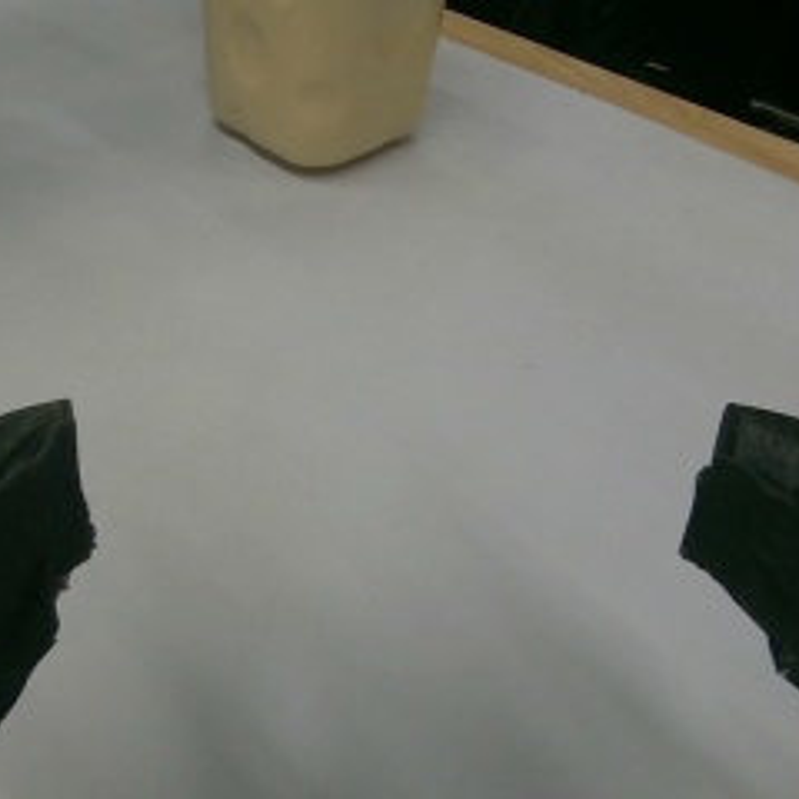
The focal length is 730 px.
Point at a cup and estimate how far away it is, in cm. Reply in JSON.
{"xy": [327, 64], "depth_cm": 28.1}
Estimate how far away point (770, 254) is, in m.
0.30
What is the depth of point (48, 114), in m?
0.34
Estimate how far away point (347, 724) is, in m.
0.16
